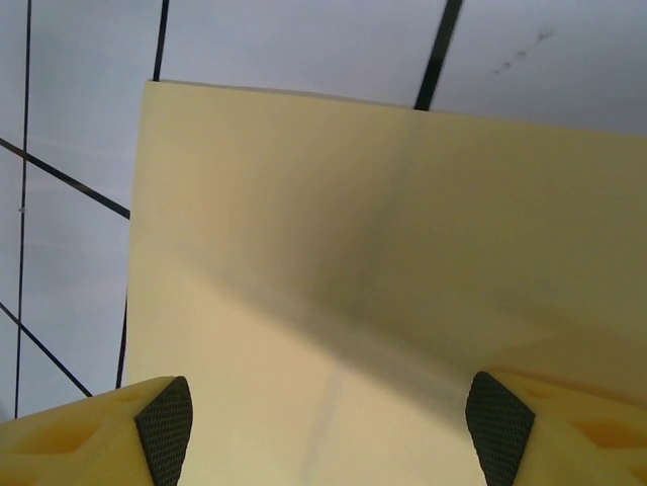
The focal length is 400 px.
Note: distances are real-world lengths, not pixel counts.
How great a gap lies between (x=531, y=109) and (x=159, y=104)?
12.0 centimetres

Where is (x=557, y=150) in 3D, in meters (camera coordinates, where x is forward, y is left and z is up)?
(0.078, -0.046, 0.019)

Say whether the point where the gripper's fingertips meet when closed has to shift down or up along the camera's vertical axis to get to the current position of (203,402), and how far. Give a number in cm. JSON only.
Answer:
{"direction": "down", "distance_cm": 2.3}

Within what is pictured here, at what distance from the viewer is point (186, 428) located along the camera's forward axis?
91 millimetres

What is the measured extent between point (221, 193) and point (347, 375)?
0.07m

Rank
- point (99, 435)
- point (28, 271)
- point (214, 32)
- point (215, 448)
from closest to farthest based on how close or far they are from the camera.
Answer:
point (99, 435), point (214, 32), point (215, 448), point (28, 271)

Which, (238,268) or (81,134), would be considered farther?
(81,134)

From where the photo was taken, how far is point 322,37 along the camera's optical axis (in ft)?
0.34

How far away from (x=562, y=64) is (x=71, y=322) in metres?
0.22

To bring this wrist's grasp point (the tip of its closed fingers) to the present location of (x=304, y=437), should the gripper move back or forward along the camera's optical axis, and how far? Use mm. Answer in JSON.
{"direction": "forward", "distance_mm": 30}

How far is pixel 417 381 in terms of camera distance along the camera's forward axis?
0.330ft

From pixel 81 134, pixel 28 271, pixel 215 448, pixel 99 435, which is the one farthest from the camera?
pixel 28 271

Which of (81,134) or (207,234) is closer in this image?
(207,234)

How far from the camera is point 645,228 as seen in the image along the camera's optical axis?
0.237ft

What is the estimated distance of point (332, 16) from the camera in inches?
3.97

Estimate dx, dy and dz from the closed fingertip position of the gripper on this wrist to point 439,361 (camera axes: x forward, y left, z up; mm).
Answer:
(4, -26, 7)

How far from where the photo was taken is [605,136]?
7.4cm

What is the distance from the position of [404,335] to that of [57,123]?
0.18 meters

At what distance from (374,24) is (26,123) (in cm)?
19.0

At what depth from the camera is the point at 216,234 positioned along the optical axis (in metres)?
0.13

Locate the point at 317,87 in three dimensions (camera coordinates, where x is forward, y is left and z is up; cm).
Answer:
(10.5, 0.1, 4.2)

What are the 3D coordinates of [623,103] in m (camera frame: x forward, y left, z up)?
(0.072, -0.055, 0.026)

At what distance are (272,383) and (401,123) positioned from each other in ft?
0.29

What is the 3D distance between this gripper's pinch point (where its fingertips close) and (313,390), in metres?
0.03

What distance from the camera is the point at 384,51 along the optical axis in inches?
3.72

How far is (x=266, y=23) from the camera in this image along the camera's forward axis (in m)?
0.11
